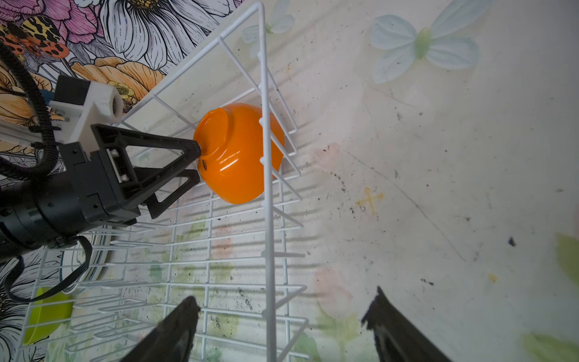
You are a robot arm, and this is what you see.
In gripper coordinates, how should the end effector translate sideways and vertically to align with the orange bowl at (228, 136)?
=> It's 5.3 cm to the left and 4.3 cm up in the gripper's frame.
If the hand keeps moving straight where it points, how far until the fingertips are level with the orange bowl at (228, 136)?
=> About 14.1 cm, forward only.
